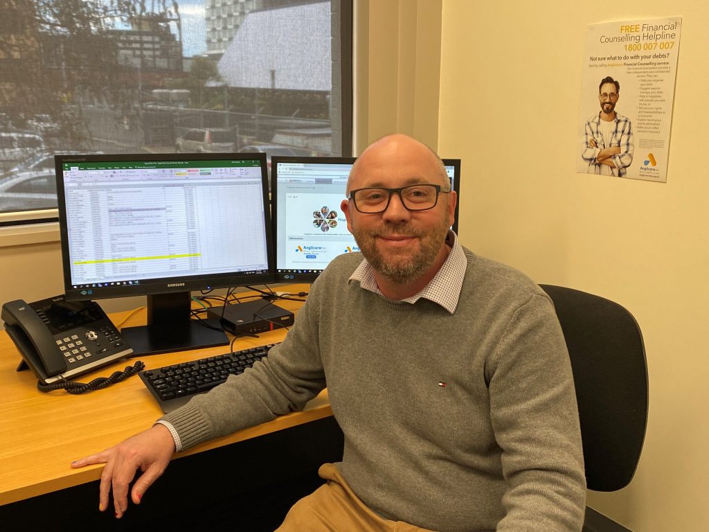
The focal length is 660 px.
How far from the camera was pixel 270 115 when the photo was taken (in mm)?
2477

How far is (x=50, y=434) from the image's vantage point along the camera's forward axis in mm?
1347

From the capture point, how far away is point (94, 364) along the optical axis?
1.62 metres

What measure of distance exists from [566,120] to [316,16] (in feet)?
3.59

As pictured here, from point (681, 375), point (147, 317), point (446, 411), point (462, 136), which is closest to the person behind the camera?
point (446, 411)

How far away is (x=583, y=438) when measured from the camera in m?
1.40

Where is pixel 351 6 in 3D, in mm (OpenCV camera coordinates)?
(-12, -978, 2473)

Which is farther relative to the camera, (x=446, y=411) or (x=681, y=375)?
(x=681, y=375)

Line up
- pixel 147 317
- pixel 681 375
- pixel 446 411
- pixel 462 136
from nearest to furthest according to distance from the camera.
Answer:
pixel 446 411 → pixel 681 375 → pixel 147 317 → pixel 462 136

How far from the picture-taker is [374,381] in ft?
4.43

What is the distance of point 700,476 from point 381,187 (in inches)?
43.8

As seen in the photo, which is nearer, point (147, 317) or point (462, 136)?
point (147, 317)

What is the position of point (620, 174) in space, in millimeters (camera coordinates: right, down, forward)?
(722, -250, 1783)

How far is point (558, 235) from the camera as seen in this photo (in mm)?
1986

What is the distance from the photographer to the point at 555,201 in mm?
1984

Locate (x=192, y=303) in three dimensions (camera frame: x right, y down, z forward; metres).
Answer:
(-0.54, 0.12, 2.16)

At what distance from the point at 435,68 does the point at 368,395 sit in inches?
58.6

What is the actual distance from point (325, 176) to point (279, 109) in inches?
25.0

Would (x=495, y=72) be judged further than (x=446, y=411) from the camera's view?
Yes

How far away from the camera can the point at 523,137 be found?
2080 millimetres

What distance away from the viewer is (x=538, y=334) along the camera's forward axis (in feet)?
3.85

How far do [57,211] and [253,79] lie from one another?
0.86 m

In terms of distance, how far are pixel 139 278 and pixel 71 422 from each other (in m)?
0.50
